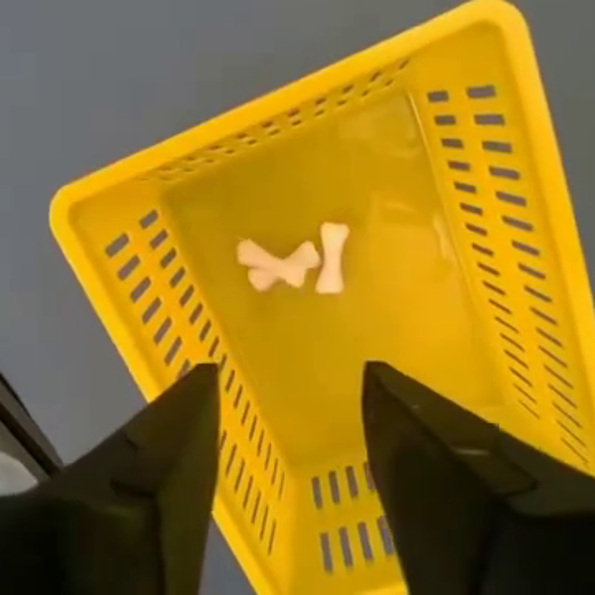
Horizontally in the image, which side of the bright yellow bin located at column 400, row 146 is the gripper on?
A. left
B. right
A
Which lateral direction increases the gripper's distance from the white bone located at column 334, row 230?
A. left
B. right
A
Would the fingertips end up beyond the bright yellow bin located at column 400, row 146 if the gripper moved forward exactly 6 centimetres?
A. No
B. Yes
A
